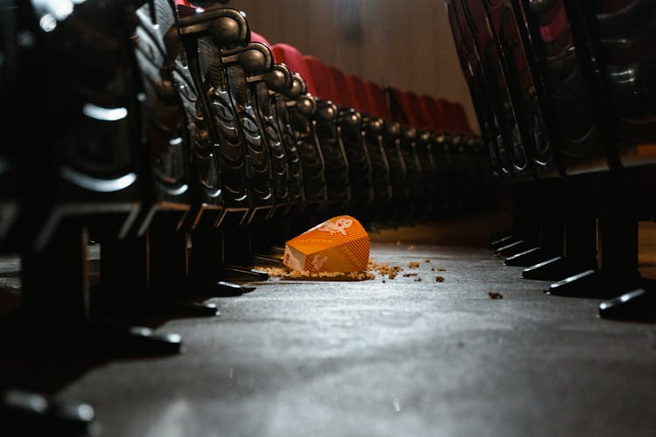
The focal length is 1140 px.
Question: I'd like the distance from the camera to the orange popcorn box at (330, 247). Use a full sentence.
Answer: The estimated depth of the orange popcorn box at (330, 247) from the camera is 7.2 feet.

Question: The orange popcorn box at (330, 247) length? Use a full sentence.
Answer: Measured end to end, the orange popcorn box at (330, 247) is approximately 0.6 feet.

